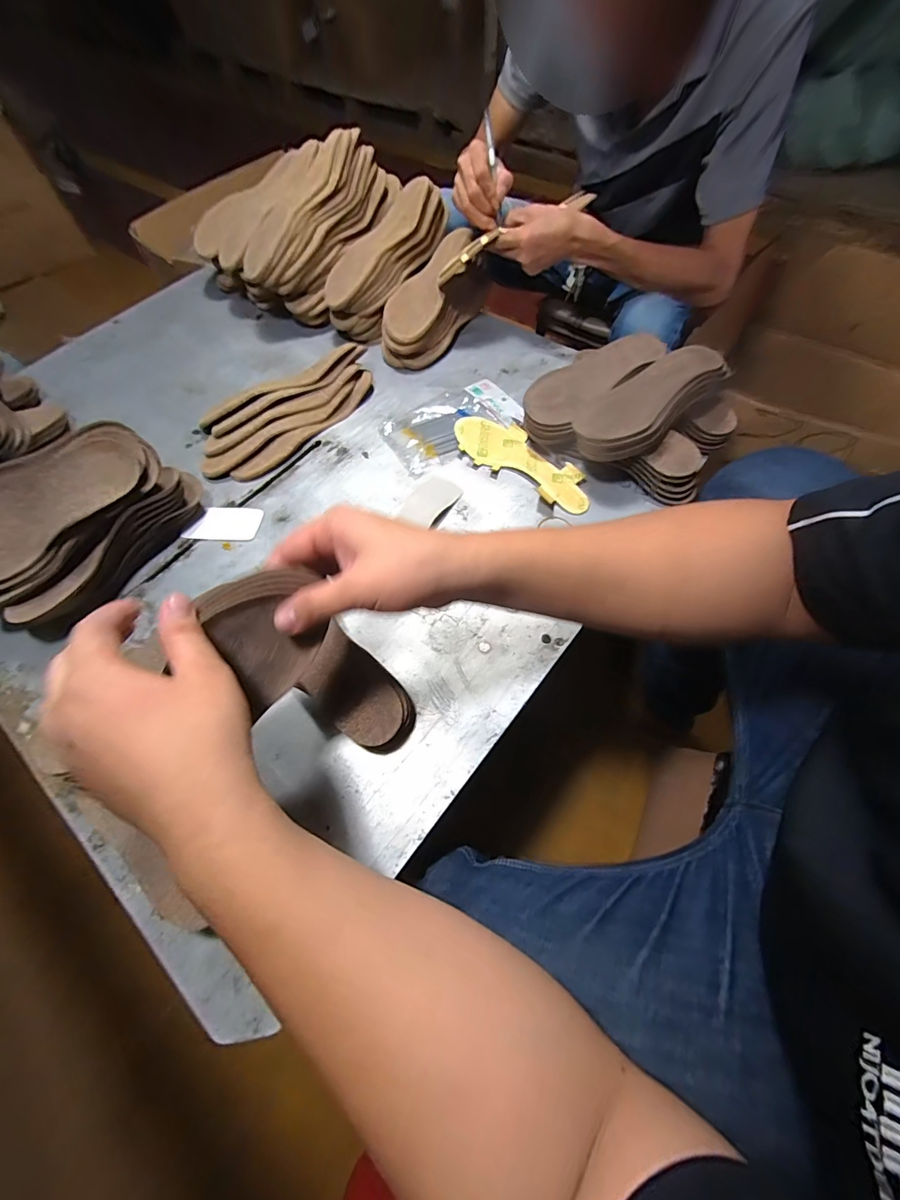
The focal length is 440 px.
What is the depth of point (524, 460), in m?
0.59
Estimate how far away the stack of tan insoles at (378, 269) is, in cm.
71.8
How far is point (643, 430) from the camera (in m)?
0.55
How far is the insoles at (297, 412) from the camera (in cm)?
63.8
